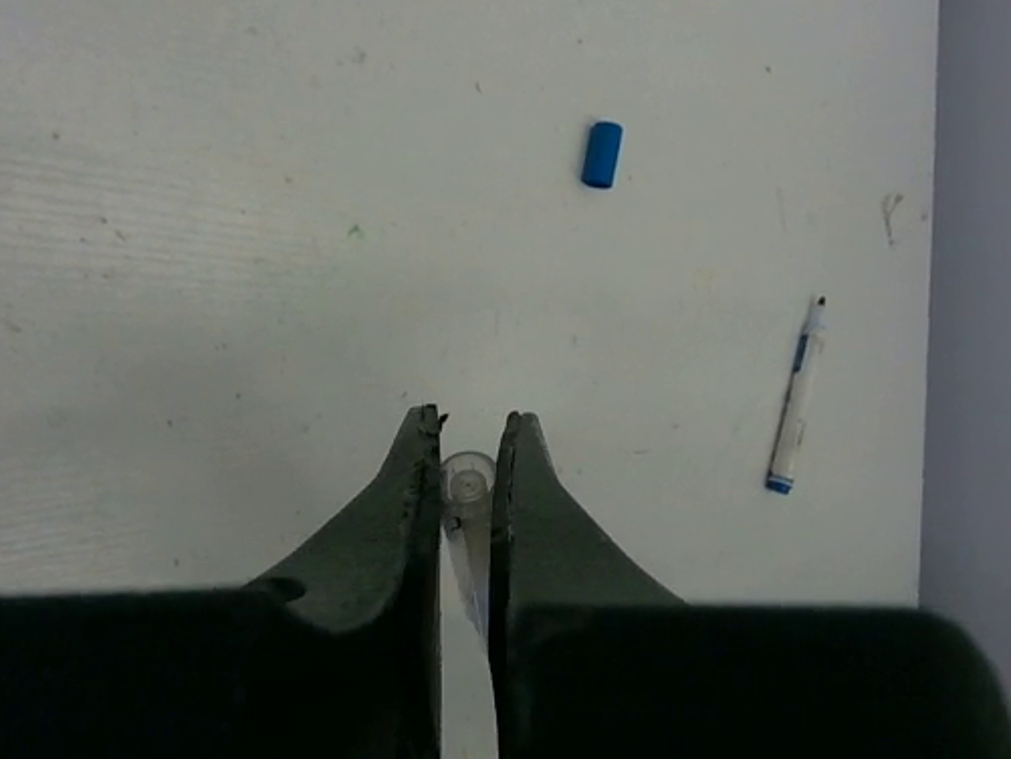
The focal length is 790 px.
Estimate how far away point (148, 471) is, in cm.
25.6
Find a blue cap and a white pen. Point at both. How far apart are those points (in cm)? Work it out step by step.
Blue cap: pixel (606, 134), depth ~ 38.8 cm
White pen: pixel (779, 477), depth ~ 50.8 cm
Difference in the image plane ~ 23.3 cm
Depth difference = 50.8 - 38.8 = 12.0 cm
Straight-line distance = sqrt(difference in the image plane**2 + depth difference**2) = sqrt(23.3**2 + 12.0**2) = 26.2 cm
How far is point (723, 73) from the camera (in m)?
0.48
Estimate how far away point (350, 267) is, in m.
0.31
